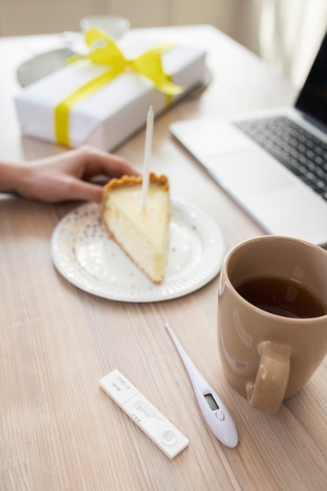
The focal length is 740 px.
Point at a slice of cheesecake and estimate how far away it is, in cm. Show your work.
Pixel: (139, 221)
Opposite edges: (126, 176), (158, 283)
Size in the image = √((158 − 126)² + (283 − 176)²) = 112 px
True size ≈ 10.8 cm
Depth = focal length × true size / size in the image = 740 × 10.8 / 112 = 71.4 cm
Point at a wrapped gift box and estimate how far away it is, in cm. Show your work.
Pixel: (109, 100)
Opposite edges: (19, 123), (205, 67)
Size in the image = √((205 − 19)² + (123 − 67)²) = 194 px
True size ≈ 23.5 cm
Depth = focal length × true size / size in the image = 740 × 23.5 / 194 = 89.6 cm
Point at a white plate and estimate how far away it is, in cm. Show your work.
Pixel: (120, 272)
Opposite edges: (52, 255), (223, 255)
Size in the image = 223 − 52 = 171 px
True size ≈ 16.4 cm
Depth = focal length × true size / size in the image = 740 × 16.4 / 171 = 71.0 cm
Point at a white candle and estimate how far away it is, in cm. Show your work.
Pixel: (147, 155)
Opposite edges: (143, 207), (150, 106)
Size in the image = √((150 − 143)² + (207 − 106)²) = 101 px
True size ≈ 9.4 cm
Depth = focal length × true size / size in the image = 740 × 9.4 / 101 = 68.9 cm
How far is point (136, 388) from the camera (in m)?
0.593
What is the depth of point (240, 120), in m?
0.948
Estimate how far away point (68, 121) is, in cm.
86.6
